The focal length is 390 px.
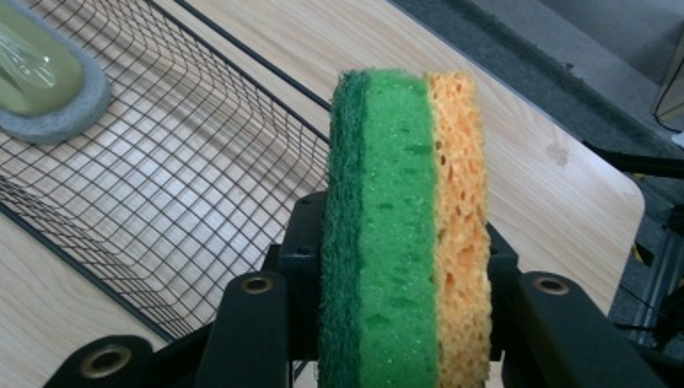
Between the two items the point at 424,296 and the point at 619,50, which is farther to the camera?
the point at 619,50

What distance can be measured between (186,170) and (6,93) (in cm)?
12.2

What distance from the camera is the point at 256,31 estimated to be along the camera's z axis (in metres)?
0.35

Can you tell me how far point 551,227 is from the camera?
1.135 ft

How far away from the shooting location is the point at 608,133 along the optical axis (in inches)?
46.90

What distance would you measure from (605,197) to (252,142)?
33.6cm

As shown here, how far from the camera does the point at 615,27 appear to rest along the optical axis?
4.386 feet

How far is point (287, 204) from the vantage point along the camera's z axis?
30.3cm

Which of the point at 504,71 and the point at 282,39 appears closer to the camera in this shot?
the point at 282,39

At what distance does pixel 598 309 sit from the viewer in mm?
65

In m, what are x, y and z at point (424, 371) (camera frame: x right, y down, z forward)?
(0.013, 0.028, 0.060)

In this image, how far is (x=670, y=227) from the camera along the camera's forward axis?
44.09 inches

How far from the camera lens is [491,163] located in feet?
1.17

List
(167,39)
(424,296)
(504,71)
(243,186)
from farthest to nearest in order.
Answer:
(504,71), (167,39), (243,186), (424,296)

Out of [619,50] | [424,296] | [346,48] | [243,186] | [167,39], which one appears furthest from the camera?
[619,50]

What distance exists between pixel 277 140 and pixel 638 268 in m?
1.18

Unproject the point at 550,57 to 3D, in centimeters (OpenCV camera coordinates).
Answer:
(66.6, -43.7, 122.2)

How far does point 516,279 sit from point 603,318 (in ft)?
0.05

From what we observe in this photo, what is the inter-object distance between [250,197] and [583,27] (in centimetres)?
146.3

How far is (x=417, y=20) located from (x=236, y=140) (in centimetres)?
103.8

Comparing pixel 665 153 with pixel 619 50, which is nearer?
pixel 665 153

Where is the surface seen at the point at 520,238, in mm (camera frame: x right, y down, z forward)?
(157, 39, 336)

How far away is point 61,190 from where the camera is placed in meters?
0.27
